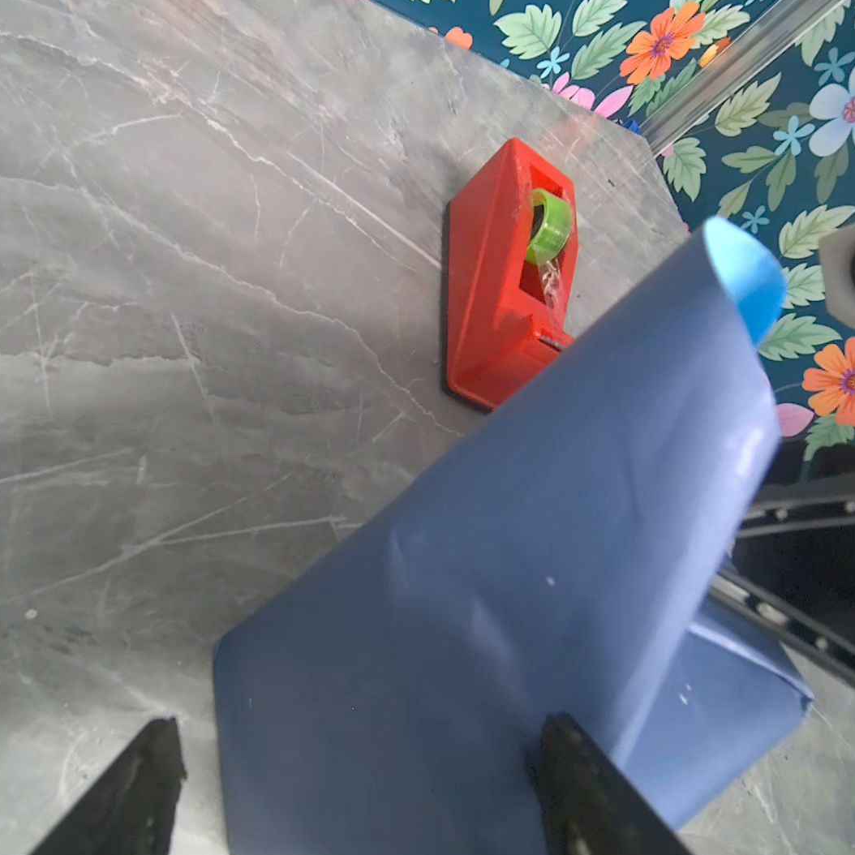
What two moves in the plane at right angles to the fingers would put the TCP in line with the red tape dispenser at (503, 283)? Roughly is fine. Tell me briefly.
Shift 8 centimeters right and 2 centimeters up.
What two moves in the plane at right angles to the fingers would put the TCP in line with the paper at (460, 662)? Roughly is fine. Tell me briefly.
Shift 2 centimeters right and 1 centimeter up.
How far forward until the jaws are level with the red tape dispenser at (503, 283)? Roughly is fine. Tell me briefly.
25 centimeters ahead.
